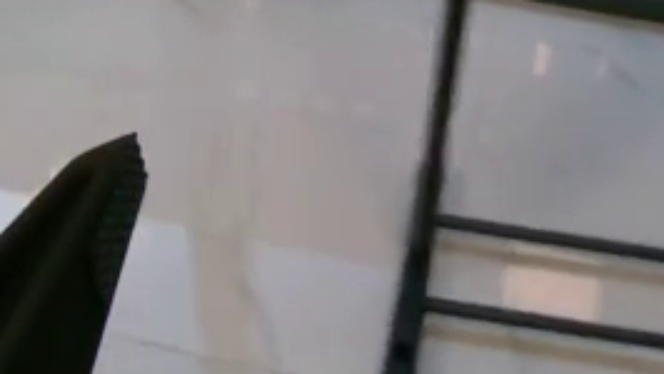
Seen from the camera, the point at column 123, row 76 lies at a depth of 1314 millimeters.
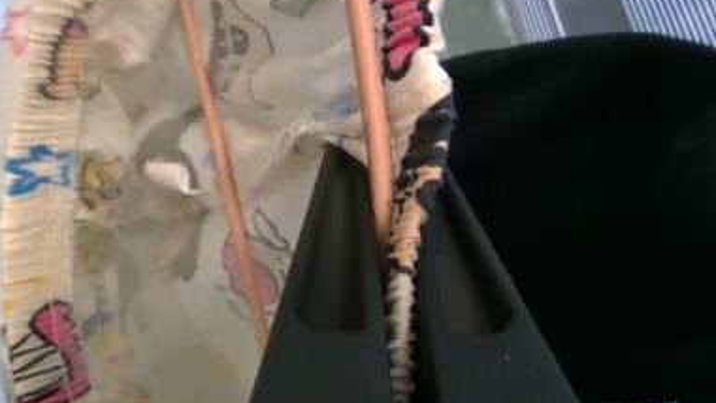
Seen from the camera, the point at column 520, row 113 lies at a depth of 447 millimeters.
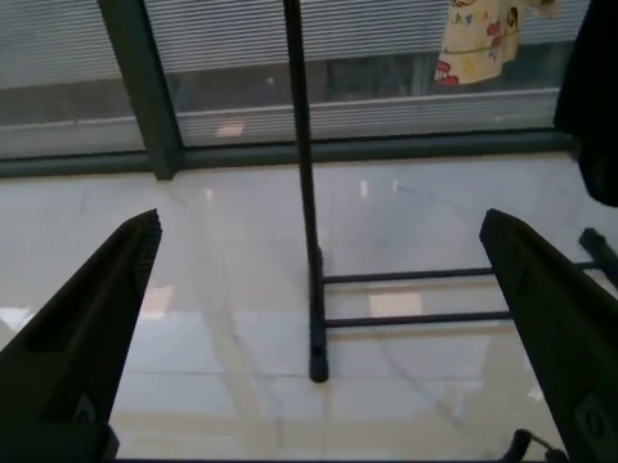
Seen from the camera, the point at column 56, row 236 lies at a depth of 1364 millimeters.
